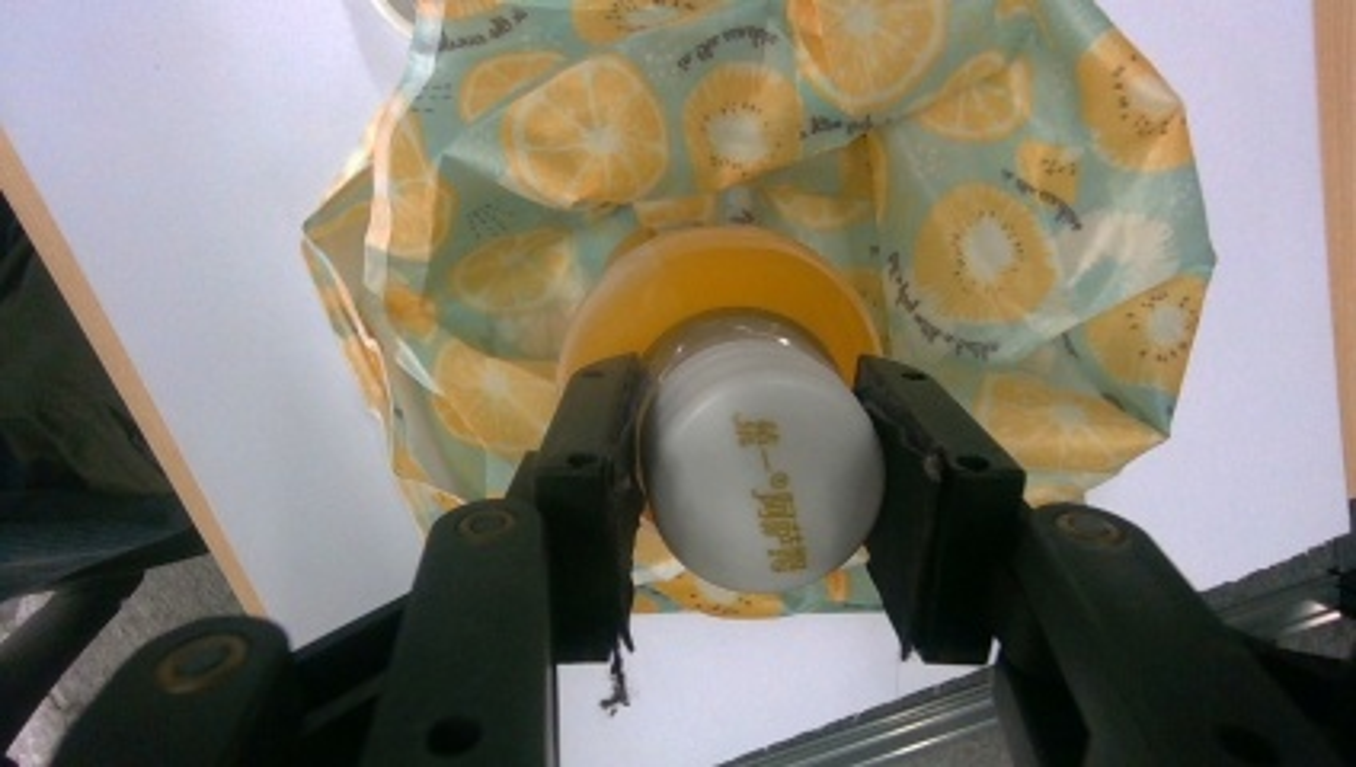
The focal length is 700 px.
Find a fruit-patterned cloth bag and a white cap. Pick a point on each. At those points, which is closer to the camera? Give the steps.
Fruit-patterned cloth bag: pixel (945, 135), depth ≈ 23.1 cm
White cap: pixel (759, 449), depth ≈ 8.6 cm
Compare the depths: 8.6 < 23.1
Closer: white cap
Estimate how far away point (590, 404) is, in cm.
9.3
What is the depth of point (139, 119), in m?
0.25
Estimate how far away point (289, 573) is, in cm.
29.6
